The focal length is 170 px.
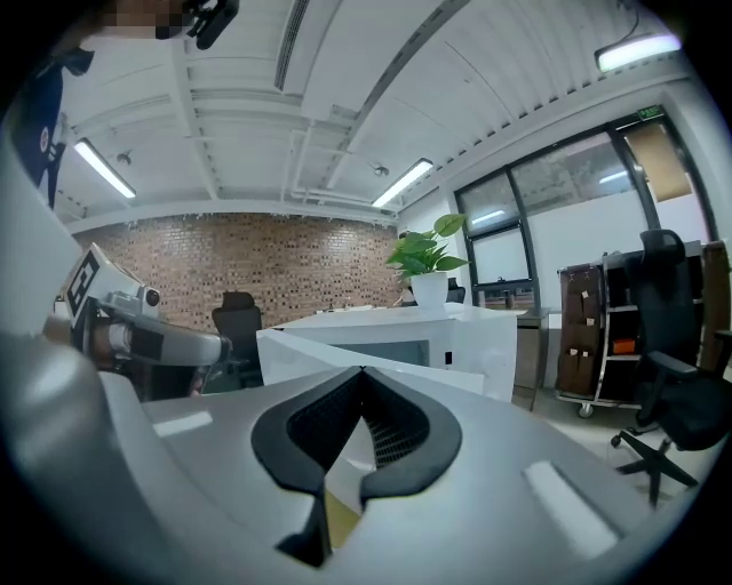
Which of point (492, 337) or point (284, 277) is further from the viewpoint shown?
point (284, 277)

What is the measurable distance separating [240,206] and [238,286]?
4.260 ft

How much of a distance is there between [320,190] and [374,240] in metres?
1.437

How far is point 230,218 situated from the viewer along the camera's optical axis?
88.59 inches

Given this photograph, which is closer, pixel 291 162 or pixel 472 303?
pixel 291 162

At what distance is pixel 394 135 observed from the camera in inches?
67.97

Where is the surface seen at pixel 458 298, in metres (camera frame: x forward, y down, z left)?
(2.187, 0.148, -1.264)

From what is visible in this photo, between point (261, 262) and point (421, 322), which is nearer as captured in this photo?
point (421, 322)

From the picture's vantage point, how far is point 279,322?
251.8 cm

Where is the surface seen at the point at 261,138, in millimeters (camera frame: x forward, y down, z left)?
(1511, -1790, 1237)

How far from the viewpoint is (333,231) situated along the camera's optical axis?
3060mm

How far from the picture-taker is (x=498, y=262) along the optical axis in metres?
2.173

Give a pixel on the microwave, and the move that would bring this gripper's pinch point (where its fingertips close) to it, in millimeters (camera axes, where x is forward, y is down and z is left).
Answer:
[400,339], offset (165, 31, -66)

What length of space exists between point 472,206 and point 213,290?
4216 mm

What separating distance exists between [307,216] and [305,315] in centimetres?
171.9

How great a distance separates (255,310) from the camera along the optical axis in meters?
1.609

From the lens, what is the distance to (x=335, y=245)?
3.054 meters

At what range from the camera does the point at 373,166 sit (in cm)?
201.1
